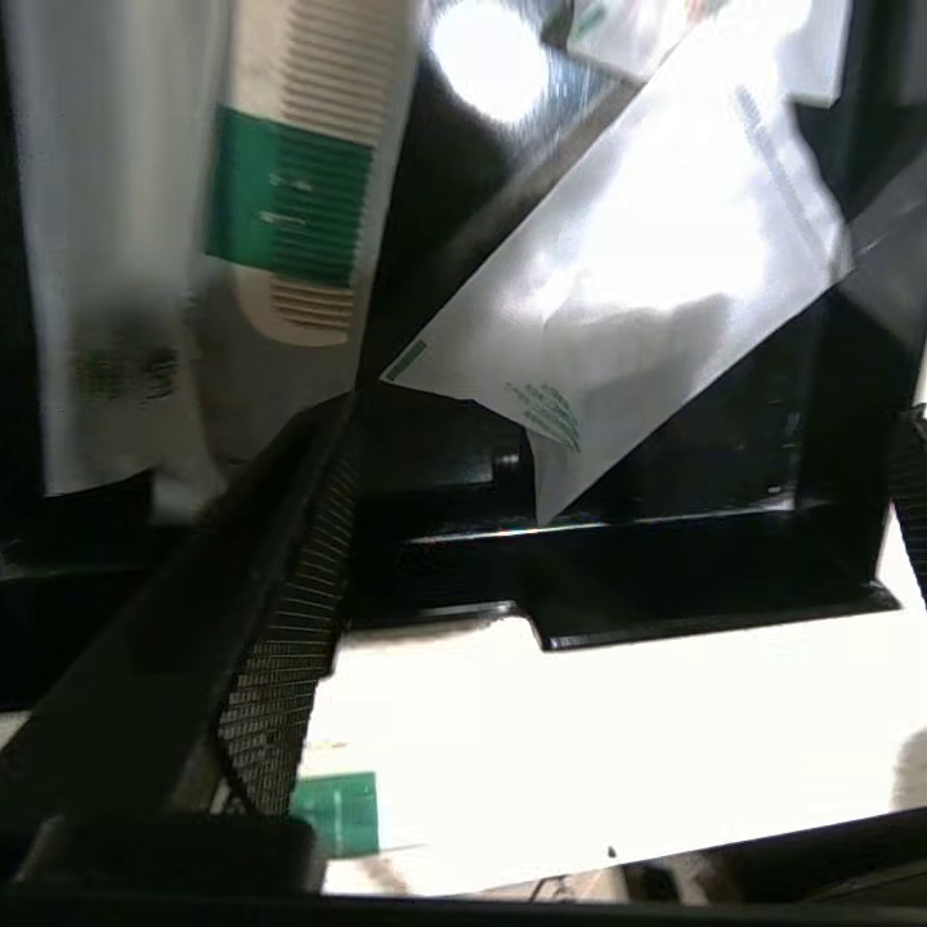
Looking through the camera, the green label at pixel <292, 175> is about 16.5 cm away.
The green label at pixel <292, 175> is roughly 2.9 cm across.
